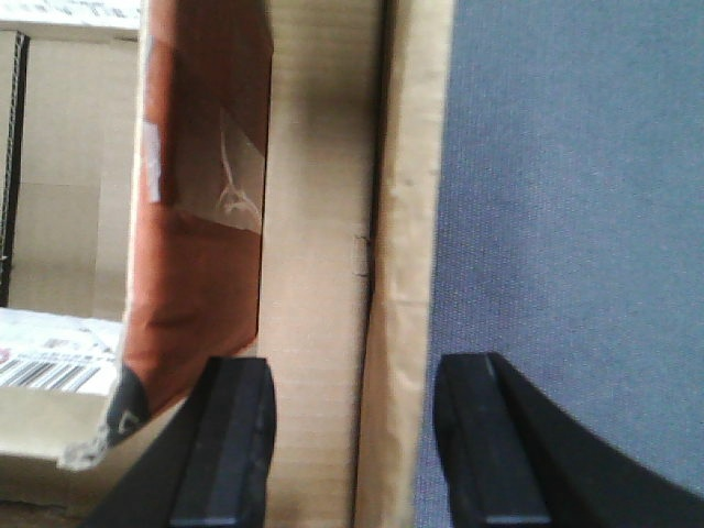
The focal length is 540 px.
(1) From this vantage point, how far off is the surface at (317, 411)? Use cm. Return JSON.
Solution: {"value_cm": 26.0}
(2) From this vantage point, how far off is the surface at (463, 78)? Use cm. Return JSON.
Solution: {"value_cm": 27.2}
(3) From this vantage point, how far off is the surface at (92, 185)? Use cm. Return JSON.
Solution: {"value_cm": 26.2}
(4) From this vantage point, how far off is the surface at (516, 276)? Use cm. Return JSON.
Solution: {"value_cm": 27.4}
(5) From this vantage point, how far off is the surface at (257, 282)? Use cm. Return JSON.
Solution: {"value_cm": 26.1}
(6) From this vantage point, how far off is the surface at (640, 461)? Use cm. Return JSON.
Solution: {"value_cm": 26.7}
